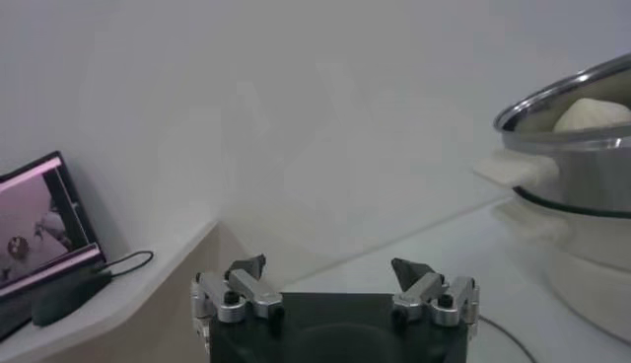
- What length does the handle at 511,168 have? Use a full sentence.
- The longest side of the handle at 511,168 is approximately 7.3 centimeters.
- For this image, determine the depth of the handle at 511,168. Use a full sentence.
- From the look of it, the handle at 511,168 is 30.3 centimeters from the camera.
